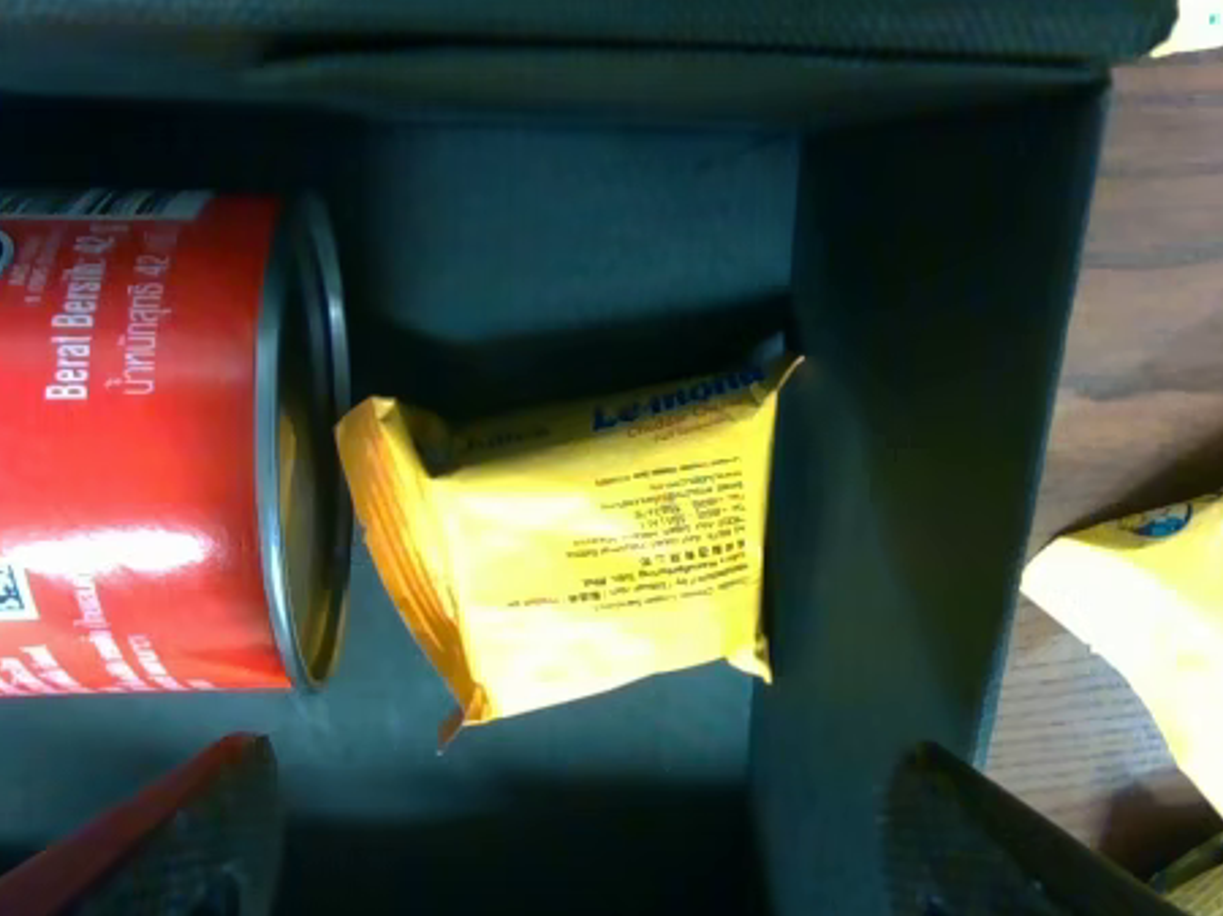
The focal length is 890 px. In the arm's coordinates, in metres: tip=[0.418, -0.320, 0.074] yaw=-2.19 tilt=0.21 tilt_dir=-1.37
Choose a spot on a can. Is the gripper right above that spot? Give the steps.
Can: at (28, 501)
Going straight down, the gripper lands at: (522, 589)
Error right in the picture ≈ -0.054 m
Error up in the picture ≈ 0.031 m
Picture right, in the arm's axes = (cos(yaw), sin(yaw)) = (cos(-2.19), sin(-2.19)) = (-0.580, -0.814)
Picture up, in the arm's axes = (-sin(yaw), cos(yaw)) = (0.814, -0.580)
Move = error right · picture right + error up · picture up = -0.054 · (-0.580, -0.814) + 0.031 · (0.814, -0.580) = (0.057, 0.026) m
Goal = tip + move = (0.418, -0.320) + (0.057, 0.026) = (0.475, -0.294) m
Length of the move = √(0.057² + 0.026²) = 0.063 m
Lined up (within 0.02 m)? 0.063 ≥ 0.02, so no
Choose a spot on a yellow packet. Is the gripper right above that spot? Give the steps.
Yellow packet: at (563, 523)
Going straight down, the gripper lands at: (522, 589)
Error right in the picture ≈ 0.007 m
Error up in the picture ≈ 0.011 m
Picture right, in the arm's axes = (cos(yaw), sin(yaw)) = (cos(-2.19), sin(-2.19)) = (-0.580, -0.814)
Picture up, in the arm's axes = (-sin(yaw), cos(yaw)) = (0.814, -0.580)
Move = error right · picture right + error up · picture up = 0.007 · (-0.580, -0.814) + 0.011 · (0.814, -0.580) = (0.005, -0.012) m
Goal = tip + move = (0.418, -0.320) + (0.005, -0.012) = (0.423, -0.332) m
Length of the move = √(0.005² + (-0.012)²) = 0.013 m
Lined up (within 0.02 m)? 0.013 < 0.02, so yes
